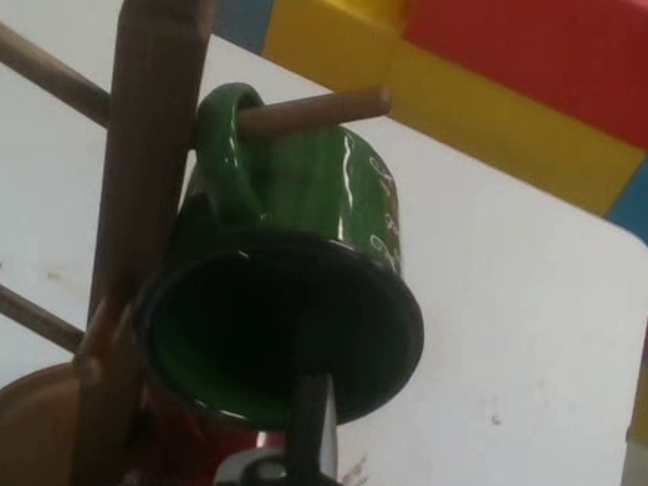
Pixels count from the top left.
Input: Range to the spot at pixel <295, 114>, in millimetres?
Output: 261 mm.
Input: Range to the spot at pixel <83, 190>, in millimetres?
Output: 598 mm.
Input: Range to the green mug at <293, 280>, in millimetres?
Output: 334 mm.
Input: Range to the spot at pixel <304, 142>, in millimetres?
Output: 300 mm.
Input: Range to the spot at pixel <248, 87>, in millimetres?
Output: 281 mm.
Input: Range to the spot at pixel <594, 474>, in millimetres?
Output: 547 mm.
